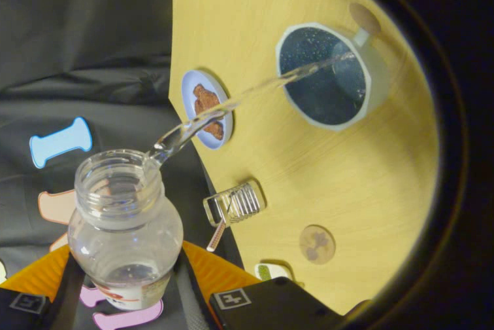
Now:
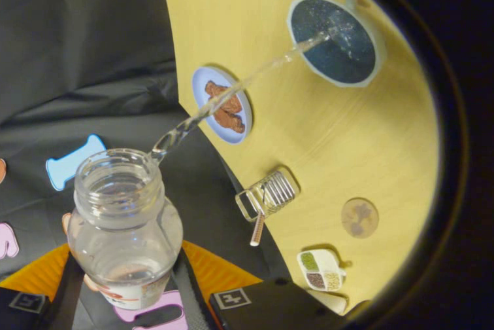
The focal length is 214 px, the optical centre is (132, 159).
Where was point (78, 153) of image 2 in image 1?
[62, 133]
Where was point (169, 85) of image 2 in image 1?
[162, 79]
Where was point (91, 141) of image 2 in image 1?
[77, 124]
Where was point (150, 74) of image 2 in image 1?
[145, 66]
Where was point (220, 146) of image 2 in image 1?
[200, 149]
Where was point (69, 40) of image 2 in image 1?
[72, 23]
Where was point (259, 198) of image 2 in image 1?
[222, 206]
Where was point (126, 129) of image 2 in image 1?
[113, 117]
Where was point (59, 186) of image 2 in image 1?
[40, 164]
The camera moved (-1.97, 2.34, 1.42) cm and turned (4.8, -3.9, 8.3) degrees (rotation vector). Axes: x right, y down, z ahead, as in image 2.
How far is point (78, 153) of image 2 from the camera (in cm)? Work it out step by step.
In image 1: (62, 133)
Lens distortion: too large to triangulate
Depth by eye ≈ 87.2 cm
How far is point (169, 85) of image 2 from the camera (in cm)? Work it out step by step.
In image 1: (162, 79)
Lens distortion: too large to triangulate
Depth by eye ≈ 87.9 cm
